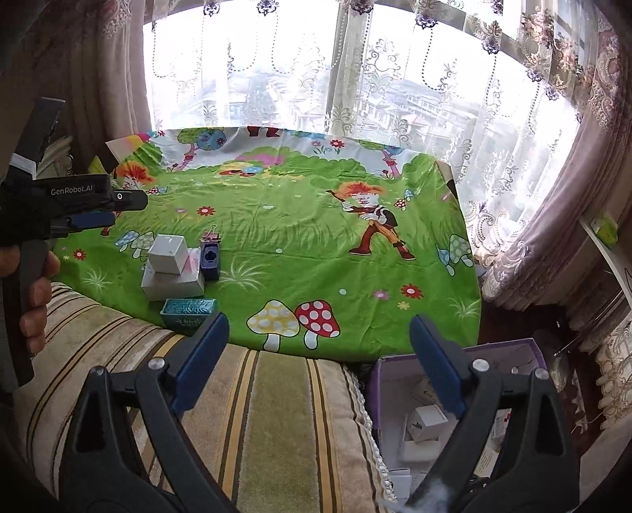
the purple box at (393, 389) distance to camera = 0.306m
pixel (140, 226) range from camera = 0.387m
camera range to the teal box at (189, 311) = 0.247m
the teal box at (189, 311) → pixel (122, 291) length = 0.153m
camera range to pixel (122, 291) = 0.276m
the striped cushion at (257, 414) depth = 0.148m
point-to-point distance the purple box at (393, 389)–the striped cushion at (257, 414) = 0.239m
